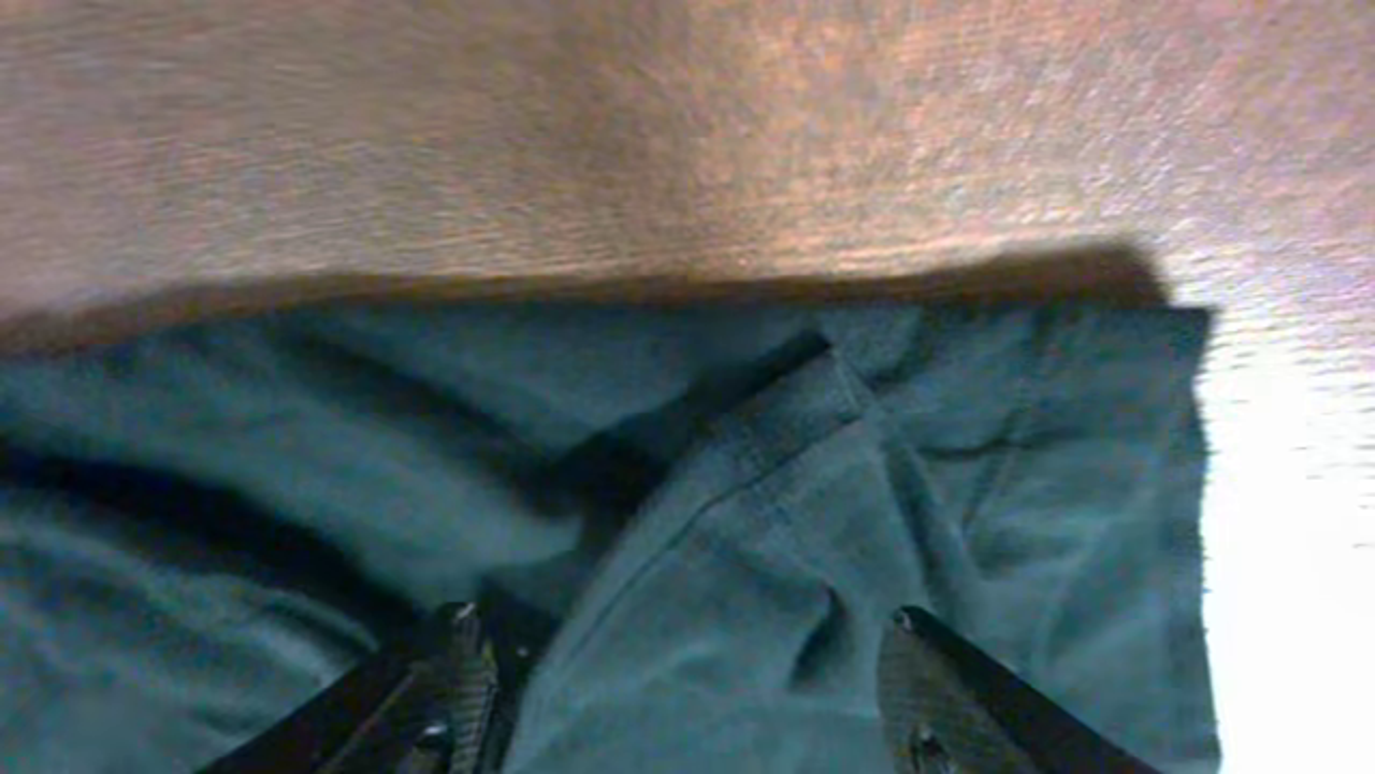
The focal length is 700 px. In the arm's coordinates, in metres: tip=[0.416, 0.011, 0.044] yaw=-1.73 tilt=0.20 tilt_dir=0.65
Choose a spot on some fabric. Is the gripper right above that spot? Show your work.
Fabric: at (695, 482)
Where the gripper would land: (716, 490)
Gap right in the picture ≈ -0.004 m
Gap up in the picture ≈ 0.001 m
Picture right, in the arm's axes = (cos(yaw), sin(yaw)) = (cos(-1.73), sin(-1.73)) = (-0.159, -0.987)
Picture up, in the arm's axes = (-sin(yaw), cos(yaw)) = (0.987, -0.159)
Move = gap right × picture right + gap up × picture up = -0.004 × (-0.159, -0.987) + 0.001 × (0.987, -0.159) = (0.002, 0.004) m
Goal = tip + move = (0.416, 0.011) + (0.002, 0.004) = (0.418, 0.015) m
Length of the move = √(0.002² + 0.004²) = 0.004 m
Lined up (within 0.02 m)? 0.004 < 0.02, so yes
